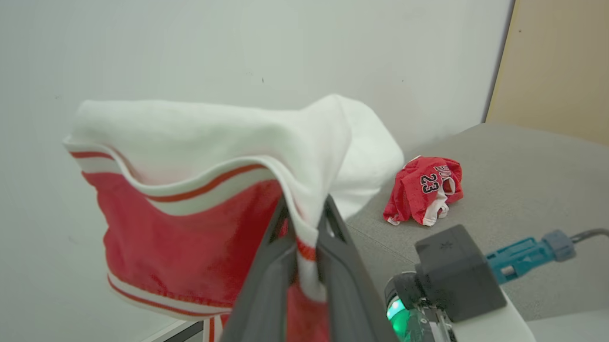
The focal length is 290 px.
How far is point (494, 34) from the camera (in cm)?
125.3
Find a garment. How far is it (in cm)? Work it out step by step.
Pixel: (427, 189)
Edges: (392, 190), (462, 192)
Size in pixels = √((462 − 392)² + (192 − 190)²) = 70 px
Physical size ≈ 14.1 cm
Distance from the camera = focal length × physical size / size in pixels = 290 × 14.1 / 70 = 58.4 cm
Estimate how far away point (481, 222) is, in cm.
55.0
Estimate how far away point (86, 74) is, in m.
0.427
